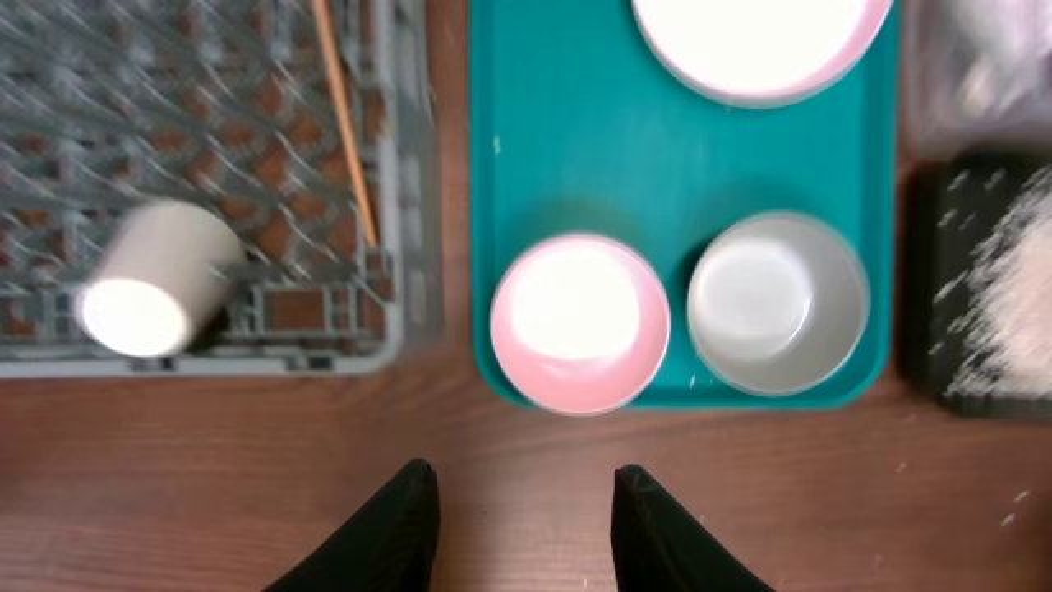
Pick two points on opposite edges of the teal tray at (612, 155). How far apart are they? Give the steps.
Actual span ~ 30.7 cm
Edges: (472, 202), (893, 207)
Span in pixels = sqrt((893 - 472)**2 + (207 - 202)**2) = 421 px
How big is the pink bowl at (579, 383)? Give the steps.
Actual span ~ 11.9 cm
Edges: (517, 387), (644, 260)
Span in pixels = sqrt((644 - 517)**2 + (387 - 260)**2) = 180 px
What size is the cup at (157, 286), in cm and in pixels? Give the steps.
Actual span ~ 10.2 cm
Edges: (118, 352), (204, 209)
Span in pixels = sqrt((204 - 118)**2 + (352 - 209)**2) = 167 px
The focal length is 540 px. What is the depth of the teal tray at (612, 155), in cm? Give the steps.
Distance from the camera = focal length * actual span / span in pixels = 540 * 30.7 / 421 = 39.4 cm
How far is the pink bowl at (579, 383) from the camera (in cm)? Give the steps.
Distance from the camera = focal length * actual span / span in pixels = 540 * 11.9 / 180 = 35.7 cm
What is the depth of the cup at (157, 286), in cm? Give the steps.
Distance from the camera = focal length * actual span / span in pixels = 540 * 10.2 / 167 = 33.0 cm
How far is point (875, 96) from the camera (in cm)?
38.7
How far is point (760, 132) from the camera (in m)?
0.394
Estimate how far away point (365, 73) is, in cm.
39.0
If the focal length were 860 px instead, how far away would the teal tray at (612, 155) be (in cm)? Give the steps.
Distance from the camera = focal length * actual span / span in pixels = 860 * 30.7 / 421 = 62.7 cm
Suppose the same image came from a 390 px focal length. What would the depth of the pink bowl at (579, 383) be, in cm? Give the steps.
Distance from the camera = focal length * actual span / span in pixels = 390 * 11.9 / 180 = 25.8 cm
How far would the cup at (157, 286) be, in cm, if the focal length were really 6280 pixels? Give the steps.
Distance from the camera = focal length * actual span / span in pixels = 6280 * 10.2 / 167 = 383.6 cm
